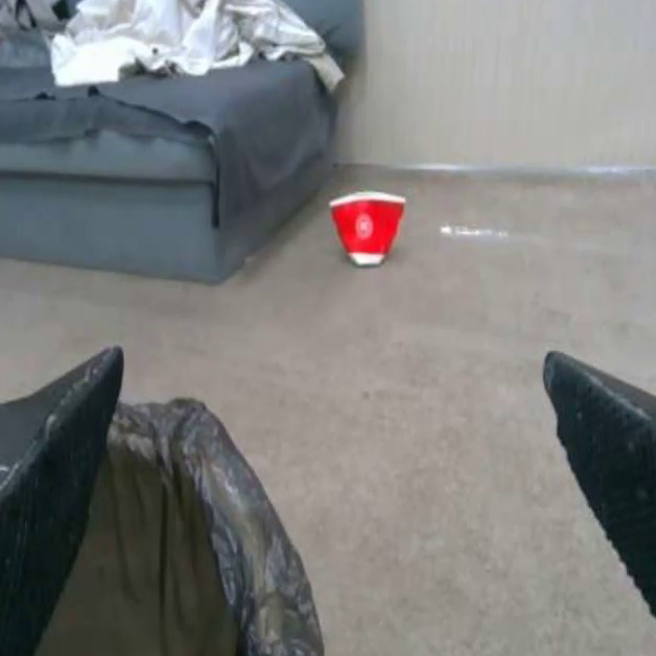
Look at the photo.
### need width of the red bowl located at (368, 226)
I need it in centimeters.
Close to 12.7 centimeters.

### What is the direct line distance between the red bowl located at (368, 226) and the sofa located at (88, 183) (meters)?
I'd say 0.592 meters.

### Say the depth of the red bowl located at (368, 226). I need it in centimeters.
About 103.8 centimeters.

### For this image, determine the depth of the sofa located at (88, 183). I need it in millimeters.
The camera is 1084 millimeters from the sofa located at (88, 183).

